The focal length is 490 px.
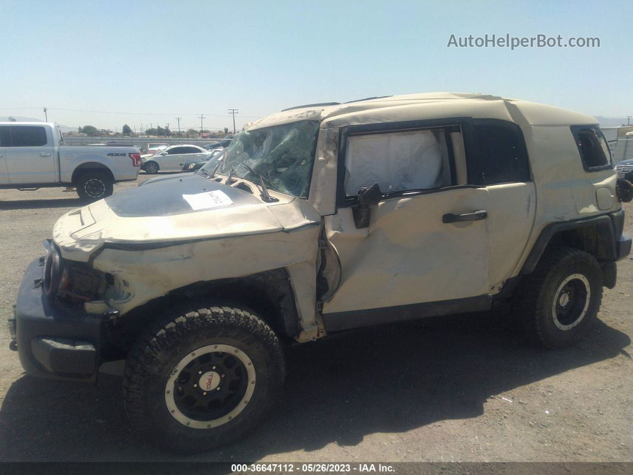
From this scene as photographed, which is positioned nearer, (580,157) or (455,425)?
(455,425)

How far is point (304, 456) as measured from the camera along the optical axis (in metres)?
2.91

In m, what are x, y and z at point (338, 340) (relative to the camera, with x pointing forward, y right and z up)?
(4.50, 0.20, -0.94)

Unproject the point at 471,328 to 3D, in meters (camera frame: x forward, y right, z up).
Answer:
(4.79, 1.51, -0.89)

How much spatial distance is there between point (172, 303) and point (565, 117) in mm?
3538

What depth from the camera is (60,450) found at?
116 inches

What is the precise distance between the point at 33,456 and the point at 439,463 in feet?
7.78

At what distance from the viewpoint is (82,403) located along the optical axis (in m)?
3.45

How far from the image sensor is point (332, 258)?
10.5 feet

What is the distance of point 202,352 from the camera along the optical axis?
9.30 feet

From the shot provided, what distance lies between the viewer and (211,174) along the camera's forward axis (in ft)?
15.0

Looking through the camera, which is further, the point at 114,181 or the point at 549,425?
the point at 114,181

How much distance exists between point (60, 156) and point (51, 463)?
38.3ft

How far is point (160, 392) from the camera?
9.00 ft

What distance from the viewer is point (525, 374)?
3.88m

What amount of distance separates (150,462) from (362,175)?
7.31 ft

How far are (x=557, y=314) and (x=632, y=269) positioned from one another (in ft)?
10.0

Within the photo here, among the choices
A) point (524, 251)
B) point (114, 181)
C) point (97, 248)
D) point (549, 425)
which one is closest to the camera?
point (97, 248)

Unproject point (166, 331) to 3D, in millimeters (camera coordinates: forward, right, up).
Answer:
(2730, -834, -524)

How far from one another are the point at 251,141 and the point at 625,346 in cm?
377

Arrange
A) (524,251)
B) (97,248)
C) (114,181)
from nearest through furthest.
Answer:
(97,248), (524,251), (114,181)

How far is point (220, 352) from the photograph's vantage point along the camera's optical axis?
114 inches

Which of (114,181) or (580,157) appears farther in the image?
(114,181)
